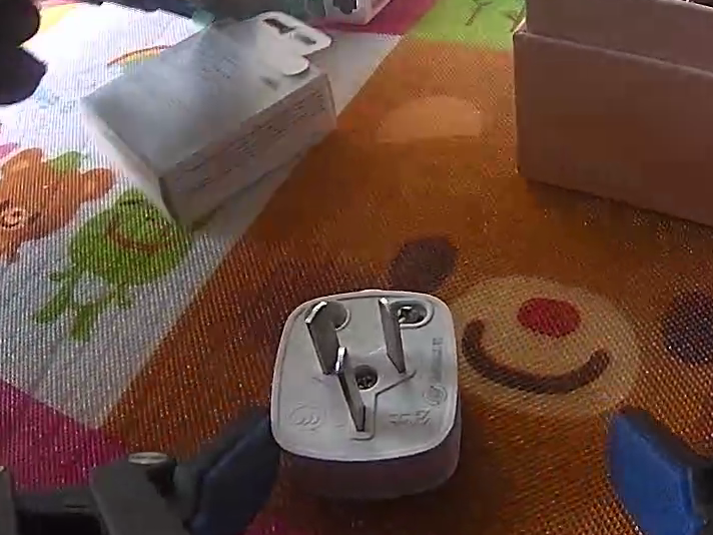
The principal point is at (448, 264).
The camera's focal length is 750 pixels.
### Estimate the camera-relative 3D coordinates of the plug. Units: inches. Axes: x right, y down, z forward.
-0.6, 1.1, 5.5

